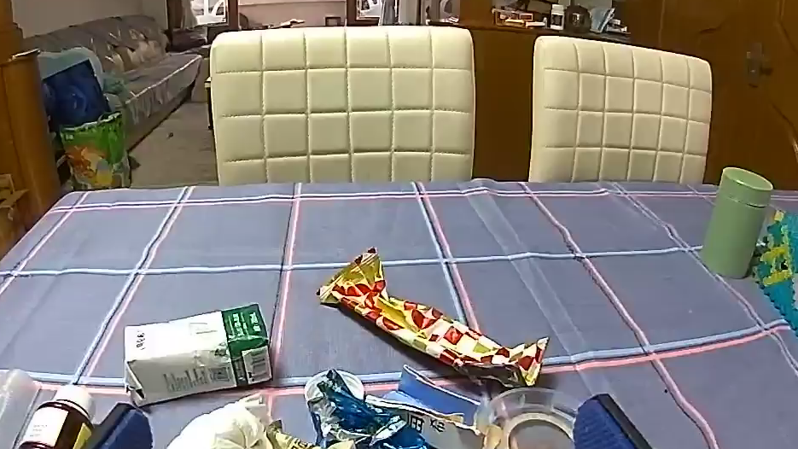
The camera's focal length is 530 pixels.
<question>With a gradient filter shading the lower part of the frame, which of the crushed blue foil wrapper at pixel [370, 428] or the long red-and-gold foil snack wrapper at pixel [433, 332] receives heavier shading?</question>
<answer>the crushed blue foil wrapper</answer>
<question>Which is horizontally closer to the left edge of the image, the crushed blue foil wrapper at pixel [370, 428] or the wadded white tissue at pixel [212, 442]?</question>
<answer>the wadded white tissue</answer>
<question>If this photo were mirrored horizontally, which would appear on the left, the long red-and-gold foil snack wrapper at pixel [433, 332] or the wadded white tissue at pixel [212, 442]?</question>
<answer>the long red-and-gold foil snack wrapper</answer>
